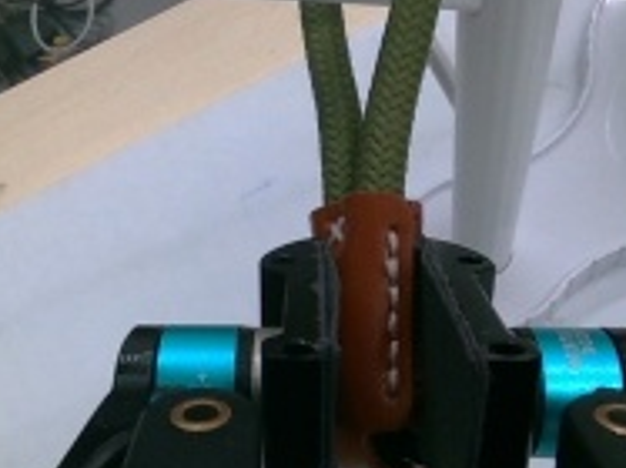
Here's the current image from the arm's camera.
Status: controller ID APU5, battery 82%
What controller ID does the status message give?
APU5
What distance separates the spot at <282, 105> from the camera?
About 29.8 centimetres from the camera.
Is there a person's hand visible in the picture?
No, there isn't.
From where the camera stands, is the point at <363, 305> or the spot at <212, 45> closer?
The point at <363, 305> is in front.
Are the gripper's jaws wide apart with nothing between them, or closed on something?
The jaws are closed on a brown leather piece.
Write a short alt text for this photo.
A black gripper with blue metallic parts holds a brown stitched leather piece attached to a green braided cord.
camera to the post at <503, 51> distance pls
Roughly 14.4 centimetres.
